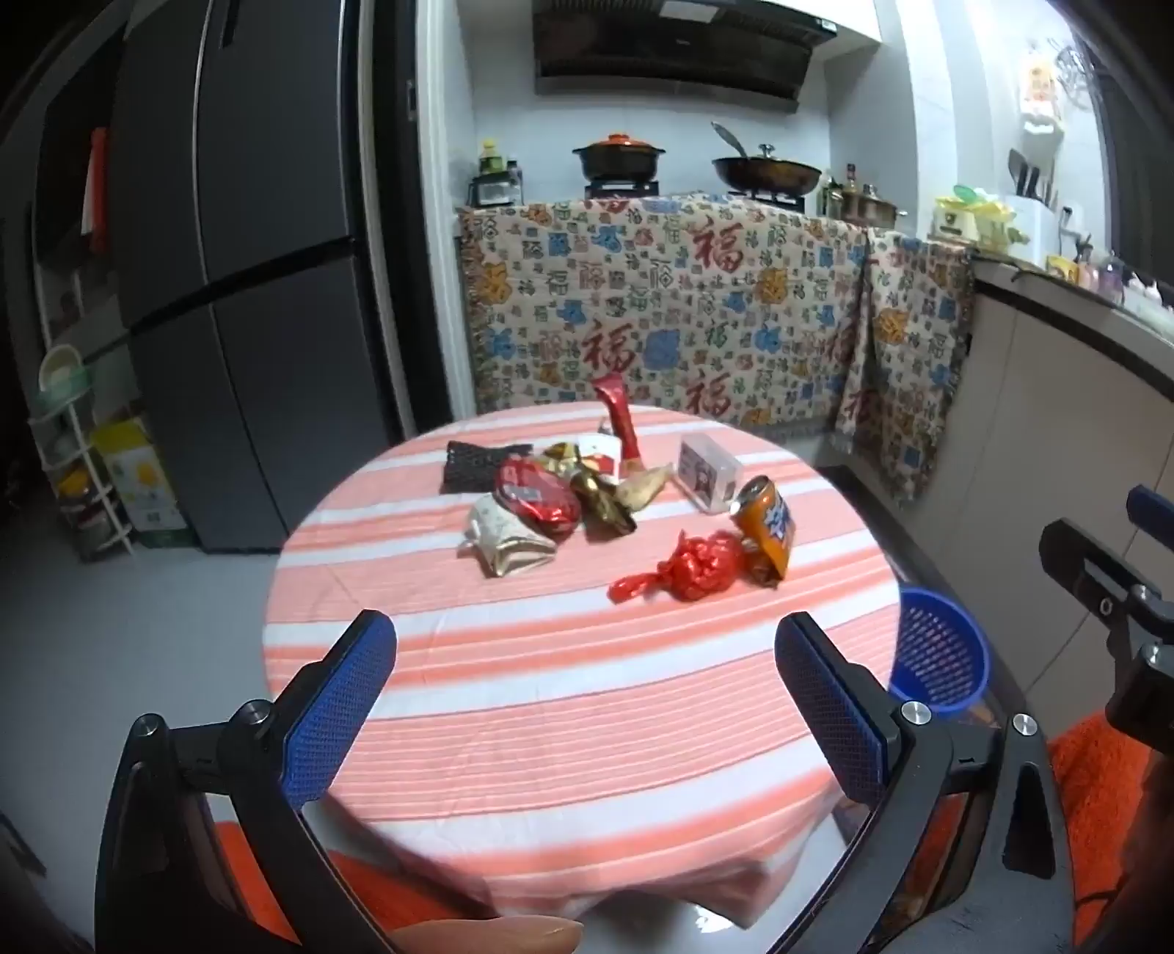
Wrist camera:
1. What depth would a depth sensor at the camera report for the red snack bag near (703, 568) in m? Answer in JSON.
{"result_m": 0.382}
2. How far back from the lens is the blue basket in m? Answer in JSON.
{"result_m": 0.583}
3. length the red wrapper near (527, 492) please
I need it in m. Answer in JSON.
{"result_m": 0.097}
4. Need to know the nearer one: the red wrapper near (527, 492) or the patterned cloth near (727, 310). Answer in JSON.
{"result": "red wrapper"}
